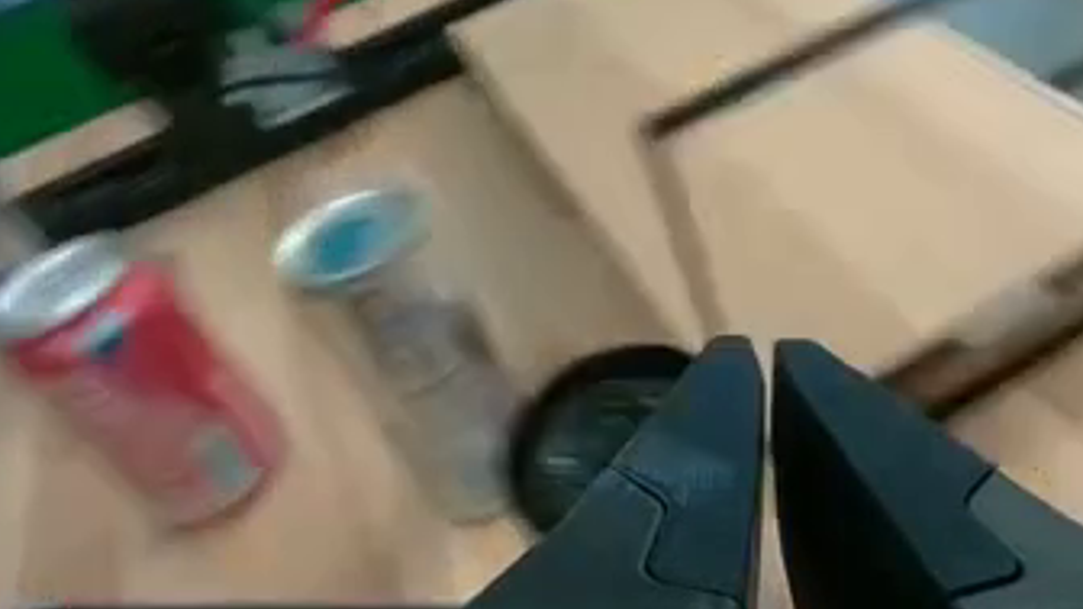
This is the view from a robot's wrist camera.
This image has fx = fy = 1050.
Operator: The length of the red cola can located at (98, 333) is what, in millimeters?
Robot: 129 mm.
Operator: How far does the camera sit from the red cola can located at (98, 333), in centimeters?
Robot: 38.3 cm.
